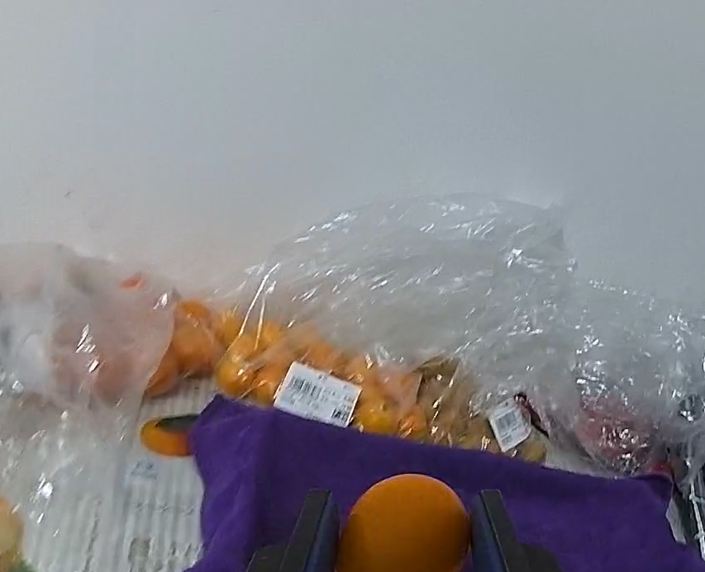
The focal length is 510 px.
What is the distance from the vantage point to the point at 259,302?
0.39 meters

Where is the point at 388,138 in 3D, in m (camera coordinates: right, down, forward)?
(0.027, -0.124, 0.413)

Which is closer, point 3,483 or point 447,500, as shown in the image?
point 447,500

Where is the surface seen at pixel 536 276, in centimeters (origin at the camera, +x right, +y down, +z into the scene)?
(16.3, -1.1, 43.4)

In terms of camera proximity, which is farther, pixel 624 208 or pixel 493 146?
pixel 624 208

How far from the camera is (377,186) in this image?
0.43 m

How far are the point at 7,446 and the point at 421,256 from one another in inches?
13.24

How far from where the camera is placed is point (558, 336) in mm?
421

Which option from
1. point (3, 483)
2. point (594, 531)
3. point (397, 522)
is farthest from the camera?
point (594, 531)

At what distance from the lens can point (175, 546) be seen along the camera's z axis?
0.820 feet

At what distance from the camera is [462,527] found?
105 millimetres

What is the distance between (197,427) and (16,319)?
0.14 metres

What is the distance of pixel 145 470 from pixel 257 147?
0.26 meters

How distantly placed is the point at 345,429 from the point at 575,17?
394 millimetres

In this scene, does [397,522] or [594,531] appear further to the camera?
[594,531]

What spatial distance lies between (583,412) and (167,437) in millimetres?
348

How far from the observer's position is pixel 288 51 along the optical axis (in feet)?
1.22

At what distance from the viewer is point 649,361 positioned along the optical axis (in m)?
0.39

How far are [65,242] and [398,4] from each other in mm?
342

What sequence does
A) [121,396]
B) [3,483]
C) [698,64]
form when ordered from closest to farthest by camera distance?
[3,483], [121,396], [698,64]

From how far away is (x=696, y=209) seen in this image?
0.47 m

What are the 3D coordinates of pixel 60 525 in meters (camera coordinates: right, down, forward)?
(-0.172, 0.127, 0.233)

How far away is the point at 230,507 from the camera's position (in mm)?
255
